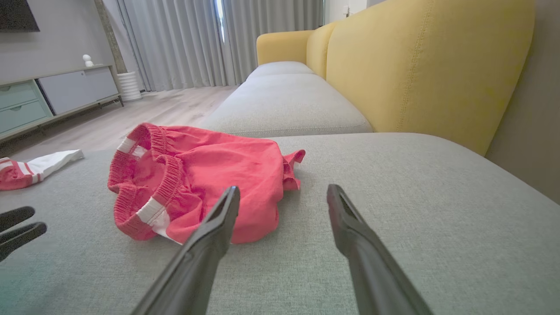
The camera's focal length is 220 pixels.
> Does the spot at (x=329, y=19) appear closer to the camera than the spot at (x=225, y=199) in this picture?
nope
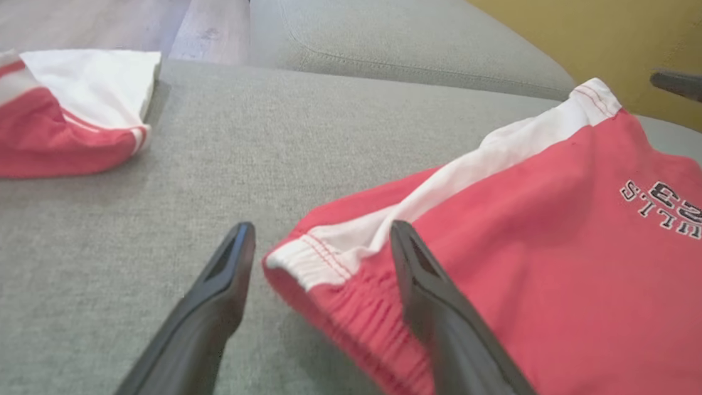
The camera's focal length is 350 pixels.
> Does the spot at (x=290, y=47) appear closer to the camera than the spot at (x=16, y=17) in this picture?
yep
